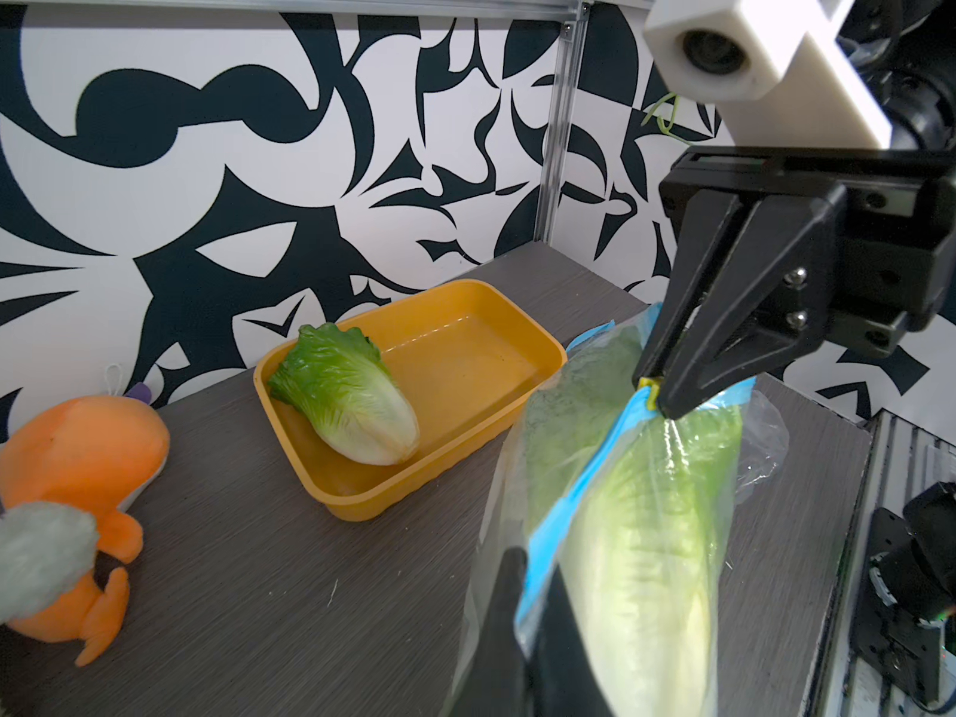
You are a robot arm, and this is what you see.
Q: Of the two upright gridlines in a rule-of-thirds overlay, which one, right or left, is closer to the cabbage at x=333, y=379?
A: left
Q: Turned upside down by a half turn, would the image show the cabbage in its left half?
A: no
